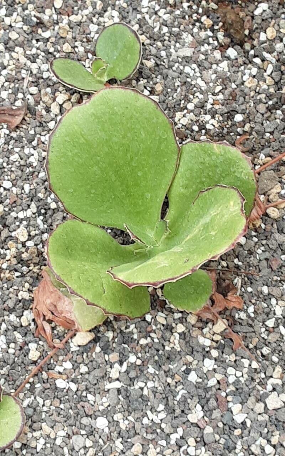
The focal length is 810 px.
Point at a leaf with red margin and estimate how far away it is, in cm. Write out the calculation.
Pixel: (188, 240)
Endpoints: (127, 285), (243, 200)
Size in pixels = √((243 − 127)² + (285 − 200)²) = 144 px
Physical size ≈ 7.6 cm
Distance from the camera = focal length × physical size / size in pixels = 810 × 7.6 / 144 = 42.8 cm
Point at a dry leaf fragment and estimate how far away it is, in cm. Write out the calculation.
Pixel: (52, 309)
Endpoints: (42, 271), (53, 346)
Size in pixels = √((53 − 42)² + (346 − 271)²) = 76 px
Physical size ≈ 4.7 cm
Distance from the camera = focal length × physical size / size in pixels = 810 × 4.7 / 76 = 50.1 cm
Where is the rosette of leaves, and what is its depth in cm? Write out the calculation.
Pixel: (130, 199)
Endpoints: (97, 93), (188, 310)
Size in pixels = √((188 − 97)² + (310 − 93)²) = 235 px
Physical size ≈ 13.7 cm
Distance from the camera = focal length × physical size / size in pixels = 810 × 13.7 / 235 = 47.2 cm
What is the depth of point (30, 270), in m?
0.523
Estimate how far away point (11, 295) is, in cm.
51.8
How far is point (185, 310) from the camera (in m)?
0.495
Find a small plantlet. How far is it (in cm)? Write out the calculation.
Pixel: (105, 62)
Endpoints: (62, 82), (139, 40)
Size in pixels = √((139 − 62)² + (82 − 40)²) = 88 px
Physical size ≈ 5.8 cm
Distance from the camera = focal length × physical size / size in pixels = 810 × 5.8 / 88 = 53.4 cm
